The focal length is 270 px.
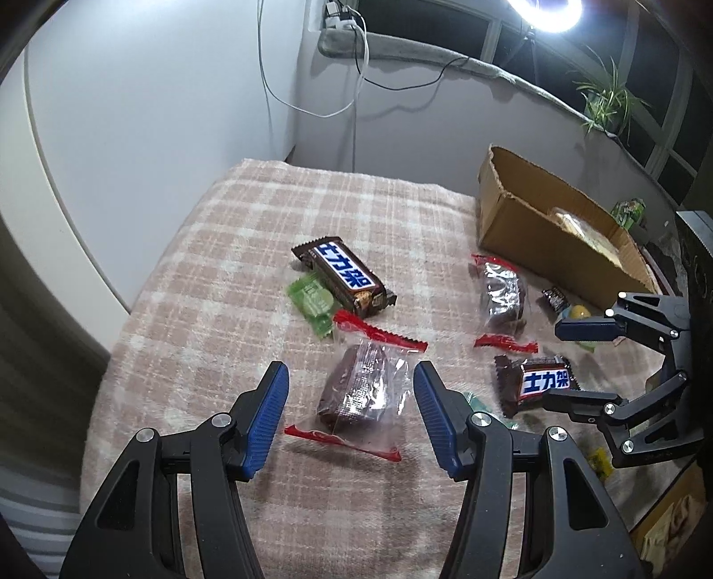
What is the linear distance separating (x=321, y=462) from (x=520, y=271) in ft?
0.792

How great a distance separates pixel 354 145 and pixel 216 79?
0.491 meters

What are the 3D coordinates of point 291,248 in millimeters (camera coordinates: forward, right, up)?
(199, -45, 35)

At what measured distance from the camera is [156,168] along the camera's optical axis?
6.65 inches

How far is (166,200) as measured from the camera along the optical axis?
19.7cm

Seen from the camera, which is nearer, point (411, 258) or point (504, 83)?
point (411, 258)

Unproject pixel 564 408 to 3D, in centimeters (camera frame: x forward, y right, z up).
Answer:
(11.9, 13.0, -6.8)

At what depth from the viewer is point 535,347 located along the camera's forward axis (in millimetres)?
171

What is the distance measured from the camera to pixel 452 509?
0.109m

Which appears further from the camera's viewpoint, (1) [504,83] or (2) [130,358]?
(1) [504,83]

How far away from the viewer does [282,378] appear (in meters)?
0.110

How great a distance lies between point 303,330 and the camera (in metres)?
0.171

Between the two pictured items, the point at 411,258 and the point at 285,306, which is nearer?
the point at 285,306

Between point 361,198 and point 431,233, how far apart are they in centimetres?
8.0

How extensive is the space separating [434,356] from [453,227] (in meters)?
0.147

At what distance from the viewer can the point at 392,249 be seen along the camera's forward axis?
228 mm

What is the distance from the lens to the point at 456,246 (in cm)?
24.0
